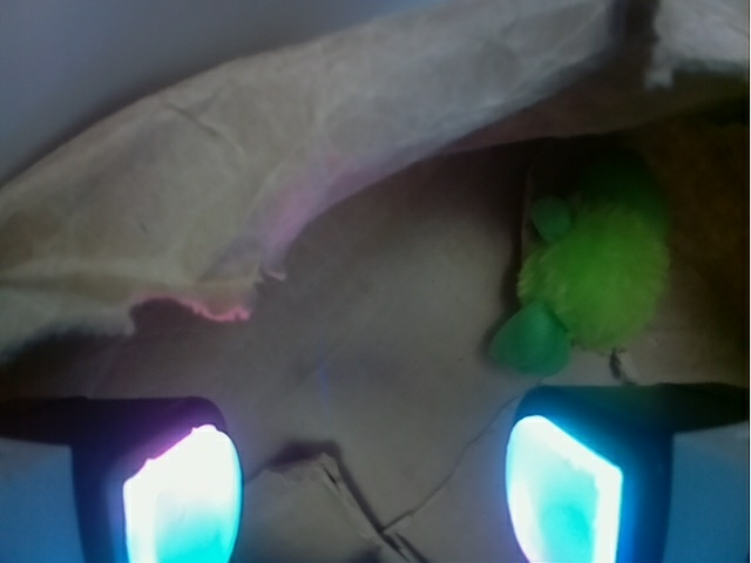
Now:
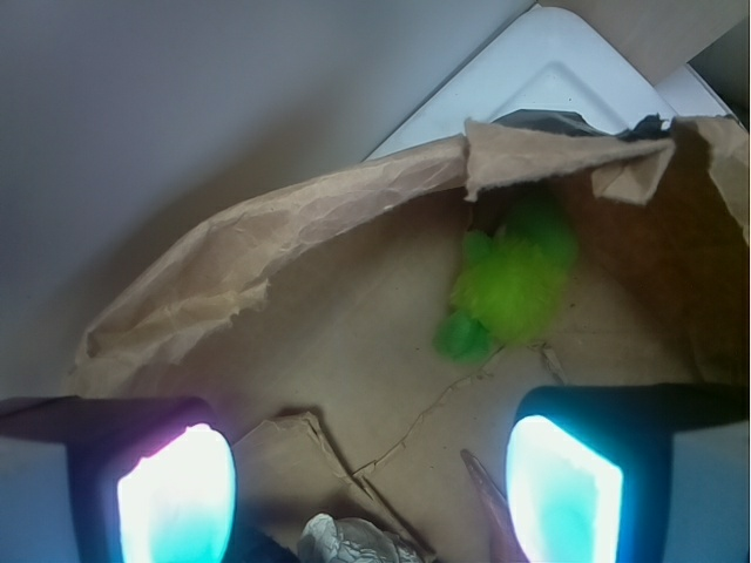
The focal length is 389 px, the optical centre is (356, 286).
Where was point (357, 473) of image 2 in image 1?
[388, 529]
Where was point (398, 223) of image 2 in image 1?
[432, 197]
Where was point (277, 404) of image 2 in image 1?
[278, 441]
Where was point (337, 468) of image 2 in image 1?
[363, 526]
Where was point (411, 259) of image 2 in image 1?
[449, 244]
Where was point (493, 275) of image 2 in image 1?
[587, 252]
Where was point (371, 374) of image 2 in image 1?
[402, 396]
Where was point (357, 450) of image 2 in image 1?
[387, 499]
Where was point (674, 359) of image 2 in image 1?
[750, 357]
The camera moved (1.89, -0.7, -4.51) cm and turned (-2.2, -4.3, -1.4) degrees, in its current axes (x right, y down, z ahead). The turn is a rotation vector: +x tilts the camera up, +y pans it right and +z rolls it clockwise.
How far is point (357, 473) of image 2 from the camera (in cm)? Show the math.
In image 1: (388, 529)
Lens distortion: too large to triangulate
Estimated depth ≈ 17.7 cm
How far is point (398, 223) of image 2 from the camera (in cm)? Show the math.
In image 1: (432, 197)
Lens distortion: small
Corrected for the turn = (432, 197) rotated by (2.2, 4.3, 1.4) degrees = (466, 182)
Parallax in x = 466 − 398 = 68 px
Pixels from centre = 466 − 356 = 110 px
Depth = (focal length × move right − pixels from centre × move ahead) ÷ parallax = (389 × 1.89 − 110 × (-4.51)) ÷ 68 = (735.21 − (-496.1)) ÷ 68 = 1231.31 ÷ 68 = 18.1 cm
